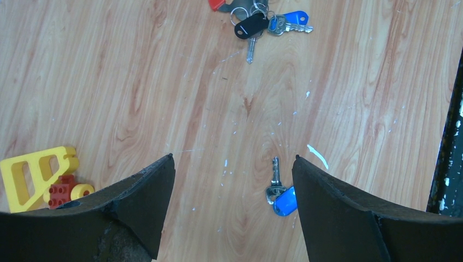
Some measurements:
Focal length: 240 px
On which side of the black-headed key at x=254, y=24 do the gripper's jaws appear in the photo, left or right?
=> Left
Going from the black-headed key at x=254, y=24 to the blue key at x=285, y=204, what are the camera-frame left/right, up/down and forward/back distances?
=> Right by 1.2 inches, then down by 8.2 inches, then back by 0.9 inches
